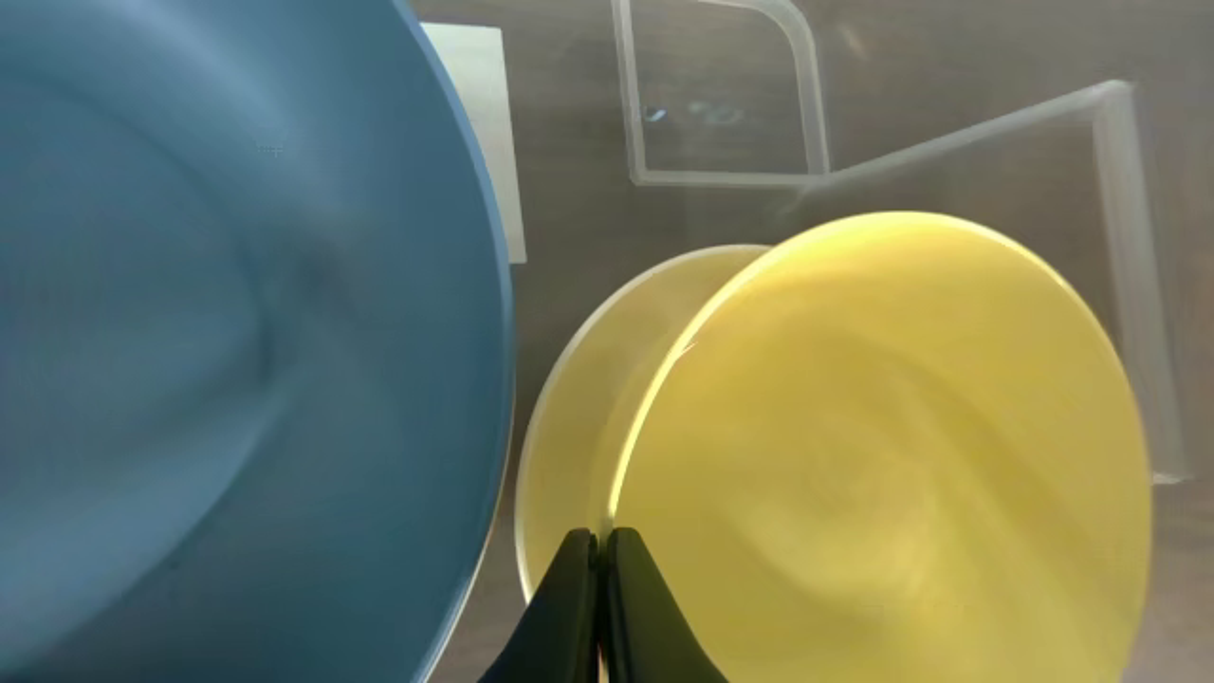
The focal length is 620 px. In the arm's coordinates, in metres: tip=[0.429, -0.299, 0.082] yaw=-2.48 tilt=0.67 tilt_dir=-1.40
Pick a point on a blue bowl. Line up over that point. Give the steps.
Blue bowl: at (258, 353)
Going straight down, the gripper lands at: (500, 497)
Error right in the picture ≈ -0.059 m
Error up in the picture ≈ 0.035 m
Picture right, in the arm's axes = (cos(yaw), sin(yaw)) = (cos(-2.48), sin(-2.48)) = (-0.789, -0.614)
Picture up, in the arm's axes = (-sin(yaw), cos(yaw)) = (0.614, -0.789)
Move = error right × picture right + error up × picture up = -0.059 × (-0.789, -0.614) + 0.035 × (0.614, -0.789) = (0.068, 0.009) m
Goal = tip + move = (0.429, -0.299) + (0.068, 0.009) = (0.497, -0.290) m
Length of the move = √(0.068² + 0.009²) = 0.069 m
Lined up before moving (within 0.02 m)? 0.069 ≥ 0.02, so no
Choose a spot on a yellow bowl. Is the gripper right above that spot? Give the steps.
Yellow bowl: at (879, 486)
Going straight down, the gripper lands at: (500, 497)
Error right in the picture ≈ 0.082 m
Error up in the picture ≈ 0.006 m
Picture right, in the arm's axes = (cos(yaw), sin(yaw)) = (cos(-2.48), sin(-2.48)) = (-0.789, -0.614)
Picture up, in the arm's axes = (-sin(yaw), cos(yaw)) = (0.614, -0.789)
Move = error right × picture right + error up × picture up = 0.082 × (-0.789, -0.614) + 0.006 × (0.614, -0.789) = (-0.061, -0.055) m
Goal = tip + move = (0.429, -0.299) + (-0.061, -0.055) = (0.368, -0.354) m
Length of the move = √((-0.061)² + (-0.055)²) = 0.082 m
Lined up (within 0.02 m)? 0.082 ≥ 0.02, so no
